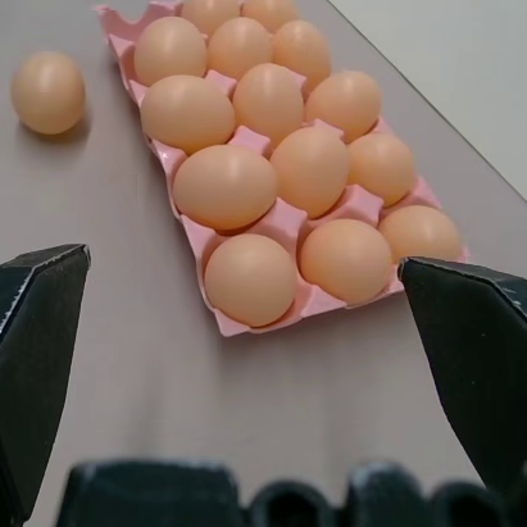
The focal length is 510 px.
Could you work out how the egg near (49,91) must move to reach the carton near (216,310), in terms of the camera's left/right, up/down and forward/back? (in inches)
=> 3.4 to the right, then 4.1 down, then 2.2 back
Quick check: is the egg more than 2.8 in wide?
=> no
